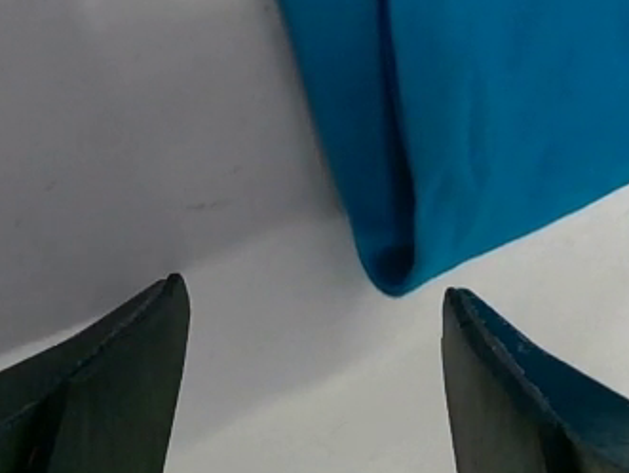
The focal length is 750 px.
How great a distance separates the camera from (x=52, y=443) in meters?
0.084

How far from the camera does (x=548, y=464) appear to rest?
7.3 cm

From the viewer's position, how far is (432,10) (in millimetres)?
151

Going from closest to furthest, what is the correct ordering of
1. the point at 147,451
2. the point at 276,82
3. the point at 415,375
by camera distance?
the point at 147,451
the point at 276,82
the point at 415,375

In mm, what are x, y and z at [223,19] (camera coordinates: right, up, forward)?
(-17, 40, 135)

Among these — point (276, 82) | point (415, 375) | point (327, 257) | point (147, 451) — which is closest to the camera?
point (147, 451)

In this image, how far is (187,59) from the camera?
0.448 feet

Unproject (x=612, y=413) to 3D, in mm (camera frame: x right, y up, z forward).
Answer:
(35, -20, 85)

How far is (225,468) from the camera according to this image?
0.200m

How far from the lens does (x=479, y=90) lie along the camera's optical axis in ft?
0.546

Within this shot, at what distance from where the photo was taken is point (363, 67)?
15.1 centimetres

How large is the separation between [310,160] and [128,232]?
41mm

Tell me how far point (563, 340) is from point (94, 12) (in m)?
0.179

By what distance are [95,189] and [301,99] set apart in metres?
0.044

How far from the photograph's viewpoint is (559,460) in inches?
2.79

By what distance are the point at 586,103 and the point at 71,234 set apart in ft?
0.411

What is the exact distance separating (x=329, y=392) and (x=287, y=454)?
23mm

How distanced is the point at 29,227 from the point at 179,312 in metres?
0.032

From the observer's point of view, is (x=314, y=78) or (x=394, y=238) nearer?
(x=314, y=78)

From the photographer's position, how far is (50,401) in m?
0.088

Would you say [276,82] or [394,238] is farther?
[394,238]

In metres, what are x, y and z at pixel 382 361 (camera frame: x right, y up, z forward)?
(0.019, -0.034, 0.206)

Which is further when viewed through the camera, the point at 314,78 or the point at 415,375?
the point at 415,375
